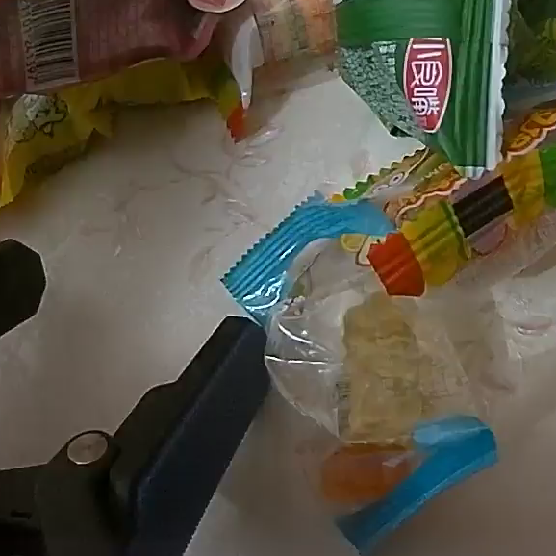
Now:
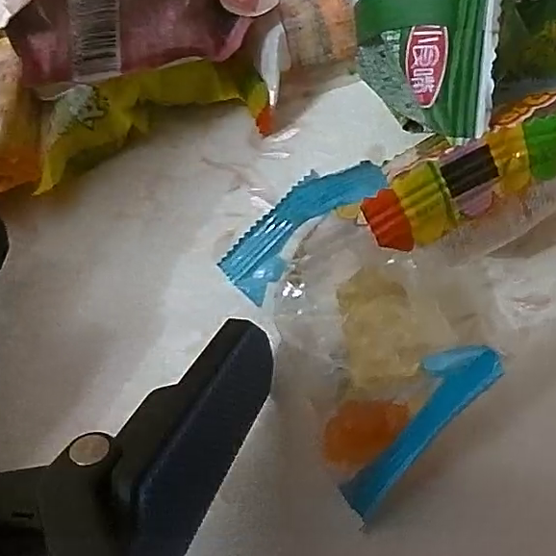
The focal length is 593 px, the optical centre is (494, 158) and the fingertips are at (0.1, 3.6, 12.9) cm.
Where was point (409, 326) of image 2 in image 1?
[413, 371]
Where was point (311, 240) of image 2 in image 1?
[311, 274]
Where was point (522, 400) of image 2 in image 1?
[525, 433]
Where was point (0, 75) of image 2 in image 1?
out of view
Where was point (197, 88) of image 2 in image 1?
[163, 87]
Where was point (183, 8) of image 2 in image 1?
[145, 5]
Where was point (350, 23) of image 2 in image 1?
[330, 16]
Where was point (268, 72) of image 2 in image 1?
[240, 70]
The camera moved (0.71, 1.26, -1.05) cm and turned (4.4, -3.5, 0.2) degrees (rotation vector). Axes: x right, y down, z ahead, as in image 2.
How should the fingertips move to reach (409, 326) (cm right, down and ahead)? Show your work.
Same point in image 1: (413, 371)
Lens distortion: large, but it mostly cancels out here
With the camera's turn undone = (413, 371) rotated by (-4.4, 3.5, -0.2) degrees = (449, 423)
Parallax in y = 423 - 326 = 97 px
Pixels from centre = 423 - 158 = 265 px
Depth = (focal length * move down - pixels from centre * move ahead) / parallax = (593 * 1.26 - 265 * (-1.05)) / 97 = (747.18 - (-278.25)) / 97 = 1025.43 / 97 = 10.6 cm
Right of the camera ~ -1.6 cm
Down from the camera ~ 3.1 cm
Offset = (right, down, depth) - fingertips = (-1.6, 3.1, 10.6) - (0.1, 3.6, 12.9) = (-1.7, -0.5, -2.3) cm
Between the fingers? maybe
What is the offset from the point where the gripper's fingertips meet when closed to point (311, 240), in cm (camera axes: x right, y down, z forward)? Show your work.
Same point in image 1: (311, 274)
Lens distortion: small
With the camera's turn undone = (311, 274) rotated by (-4.4, 3.5, -0.2) degrees = (348, 320)
Parallax in y = 320 - 240 = 80 px
Pixels from centre = 320 - 158 = 162 px
Depth = (focal length * move down - pixels from centre * move ahead) / parallax = (593 * 1.26 - 162 * (-1.05)) / 80 = (747.18 - (-170.1)) / 80 = 917.28 / 80 = 11.5 cm
Right of the camera ~ -3.7 cm
Down from the camera ~ 1.6 cm
Offset = (right, down, depth) - fingertips = (-3.7, 1.6, 11.5) - (0.1, 3.6, 12.9) = (-3.8, -2.0, -1.4) cm
Between the fingers? no
